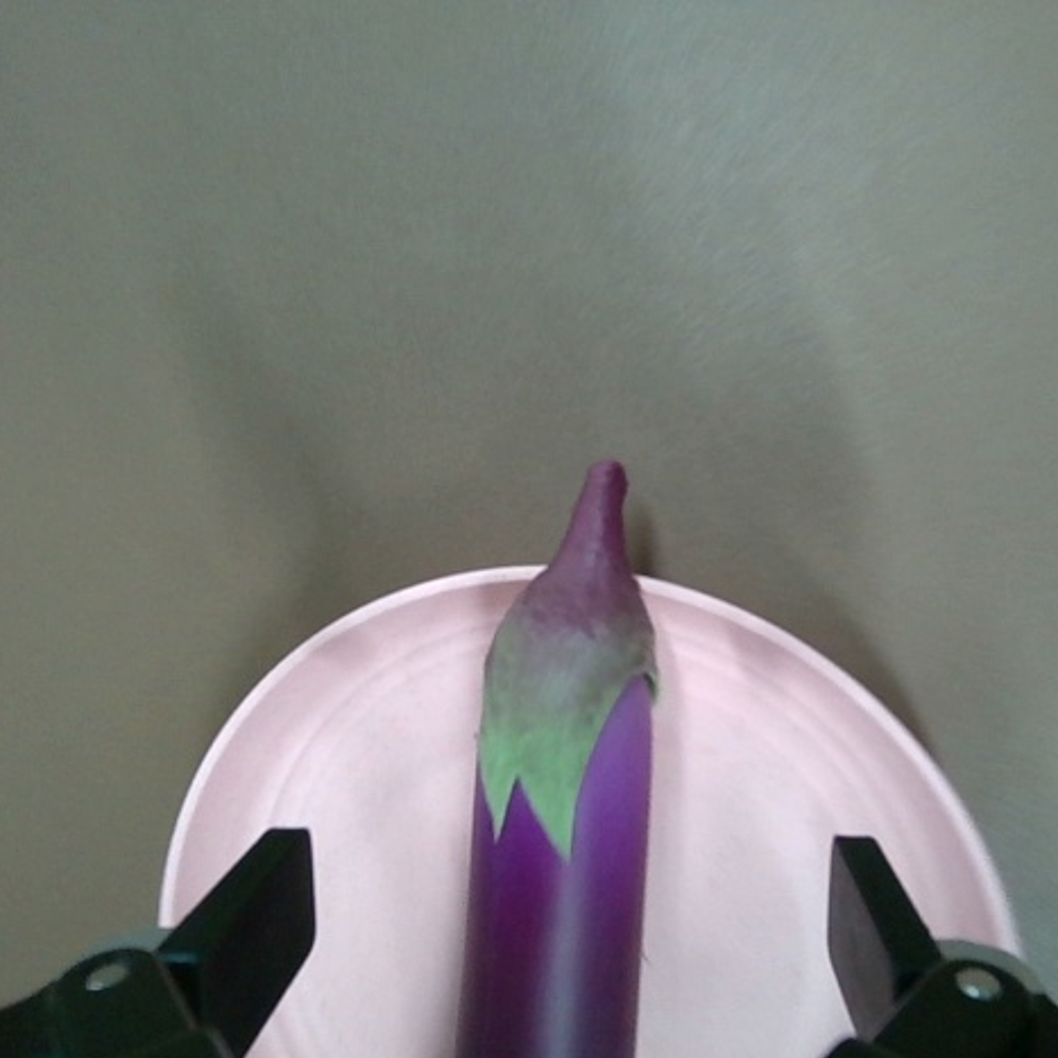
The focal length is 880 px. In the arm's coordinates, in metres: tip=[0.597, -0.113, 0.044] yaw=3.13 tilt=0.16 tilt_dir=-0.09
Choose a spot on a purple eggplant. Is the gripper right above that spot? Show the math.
Purple eggplant: pixel (562, 782)
Spot straight below the gripper: (572, 885)
Gap right in the picture ≈ 0.001 m
Gap up in the picture ≈ 0.022 m
Picture right, in the arm's axes = (cos(yaw), sin(yaw)) = (cos(3.13), sin(3.13)) = (-1.000, 0.012)
Picture up, in the arm's axes = (-sin(yaw), cos(yaw)) = (-0.012, -1.000)
Move = gap right × picture right + gap up × picture up = 0.001 × (-1.000, 0.012) + 0.022 × (-0.012, -1.000) = (-0.001, -0.022) m
New position = tip + move = (0.597, -0.113) + (-0.001, -0.022) = (0.596, -0.135) m
Distance to move = √((-0.001)² + (-0.022)²) = 0.022 m
Lined up (within 0.02 m)? 0.022 ≥ 0.02, so no
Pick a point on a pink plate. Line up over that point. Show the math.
Pink plate: pixel (352, 746)
Spot straight below the gripper: (572, 885)
Gap right in the picture ≈ -0.064 m
Gap up in the picture ≈ 0.012 m
Picture right, in the arm's axes = (cos(yaw), sin(yaw)) = (cos(3.13), sin(3.13)) = (-1.000, 0.012)
Picture up, in the arm's axes = (-sin(yaw), cos(yaw)) = (-0.012, -1.000)
Move = gap right × picture right + gap up × picture up = -0.064 × (-1.000, 0.012) + 0.012 × (-0.012, -1.000) = (0.064, -0.013) m
New position = tip + move = (0.597, -0.113) + (0.064, -0.013) = (0.661, -0.126) m
Distance to move = √(0.064² + (-0.013)²) = 0.065 m
Lined up before the move (within 0.02 m)? 0.065 ≥ 0.02, so no
